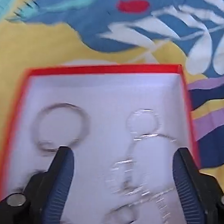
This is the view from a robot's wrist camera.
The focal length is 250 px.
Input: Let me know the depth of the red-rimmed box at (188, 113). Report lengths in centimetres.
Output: It's roughly 26.3 cm from the lens.
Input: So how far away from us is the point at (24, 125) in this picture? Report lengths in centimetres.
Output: Depth: 29.7 cm.
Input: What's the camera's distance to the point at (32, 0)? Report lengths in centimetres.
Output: It's about 47.8 cm away.
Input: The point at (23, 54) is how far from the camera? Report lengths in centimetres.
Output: Approximately 38.0 cm.
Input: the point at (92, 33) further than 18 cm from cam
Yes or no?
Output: Yes.
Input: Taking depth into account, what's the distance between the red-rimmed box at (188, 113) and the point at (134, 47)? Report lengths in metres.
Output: Just about 0.141 m.
